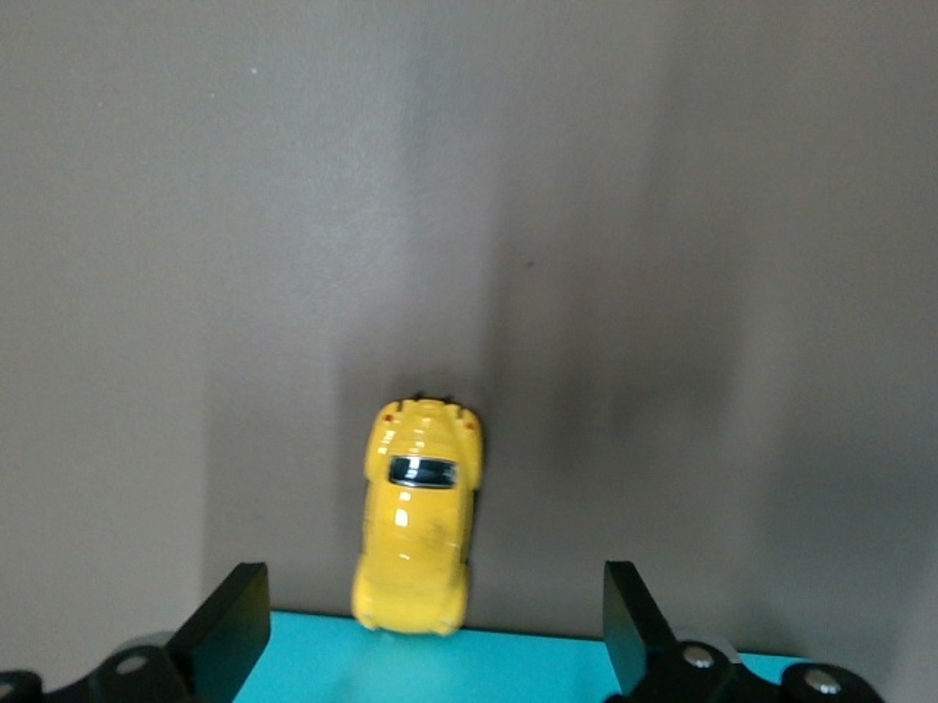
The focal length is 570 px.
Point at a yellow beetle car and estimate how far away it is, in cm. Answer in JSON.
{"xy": [425, 445], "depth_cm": 22.1}
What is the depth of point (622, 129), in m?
0.214
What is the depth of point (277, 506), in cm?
24.9
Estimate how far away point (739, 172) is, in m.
0.218
